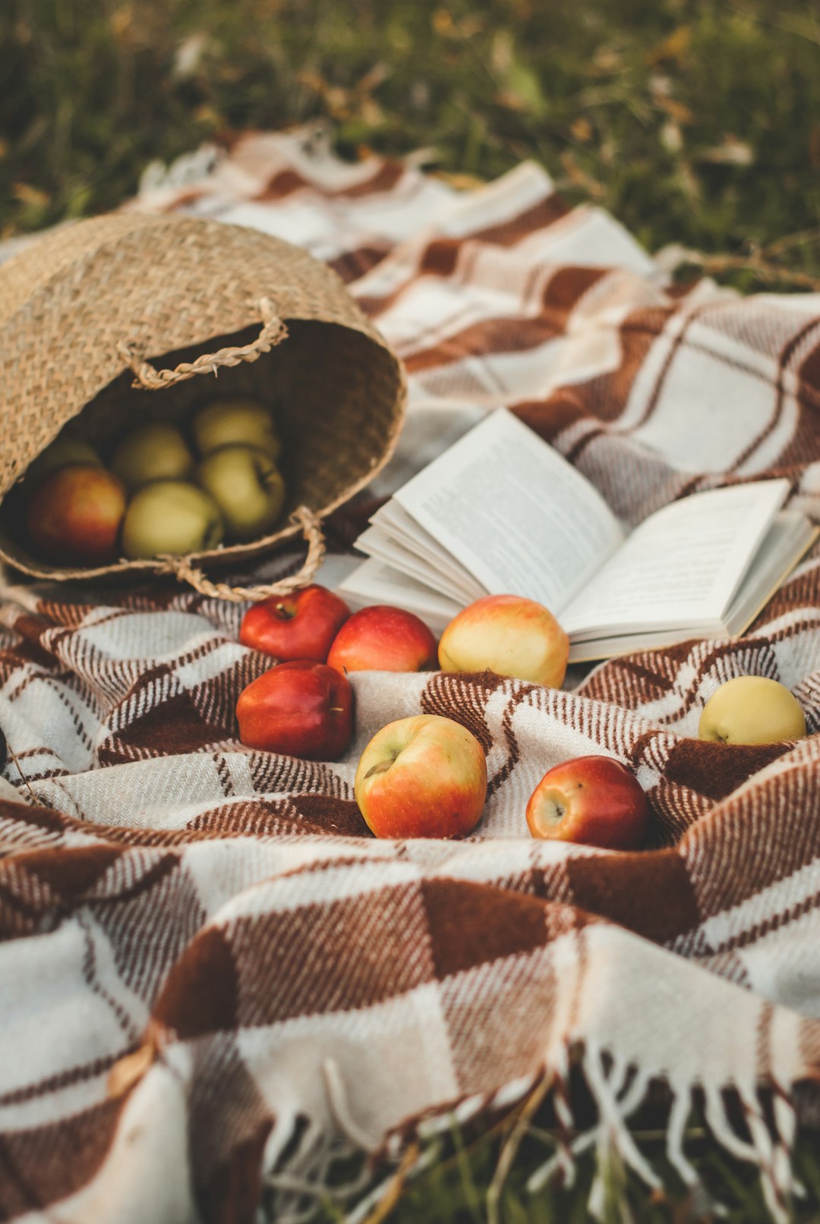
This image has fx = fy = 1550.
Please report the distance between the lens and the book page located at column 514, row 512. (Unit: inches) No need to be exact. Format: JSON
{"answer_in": 44}
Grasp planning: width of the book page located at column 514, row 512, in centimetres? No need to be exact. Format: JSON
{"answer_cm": 14}
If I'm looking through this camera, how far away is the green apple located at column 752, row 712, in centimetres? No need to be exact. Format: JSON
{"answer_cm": 93}
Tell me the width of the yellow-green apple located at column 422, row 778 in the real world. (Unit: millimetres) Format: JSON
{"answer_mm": 78}
